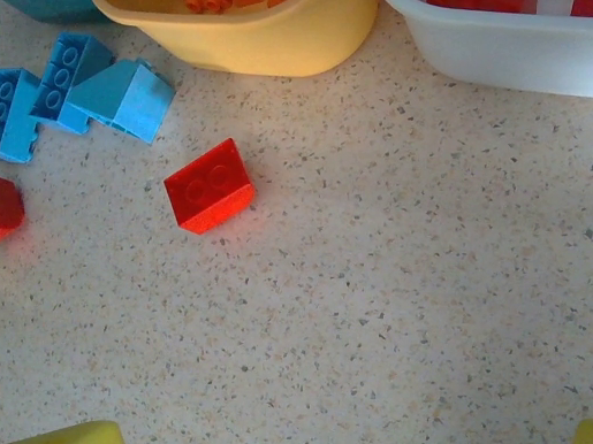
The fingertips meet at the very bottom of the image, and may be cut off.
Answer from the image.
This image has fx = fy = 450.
Aligning with the red brick. Lateral correction? Vertical correction, in millimetres? A rough figure will do.
left 73 mm and up 8 mm
How far past the fingertips, in the pointing direction, is the red brick, in millimetres? A rough figure will do.
about 174 mm
